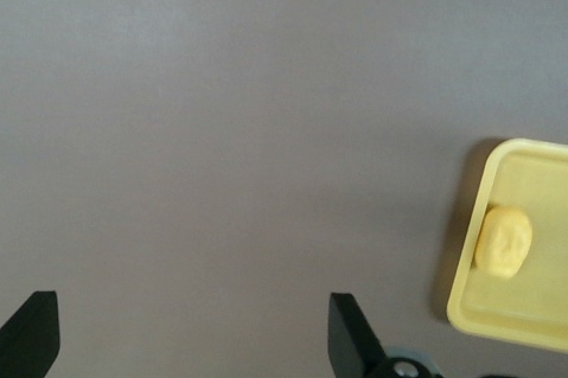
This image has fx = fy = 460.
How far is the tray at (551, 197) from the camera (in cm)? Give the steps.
True size: about 26.1 cm
Edges: (512, 341), (544, 141)
Apparent size = sqrt((544 - 512)^2 + (341 - 141)^2) = 203 px
Distance = focal length * true size / apparent size = 460 * 26.1 / 203 = 59.1 cm
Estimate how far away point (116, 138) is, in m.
0.624
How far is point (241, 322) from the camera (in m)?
0.646
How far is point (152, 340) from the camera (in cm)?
66.7
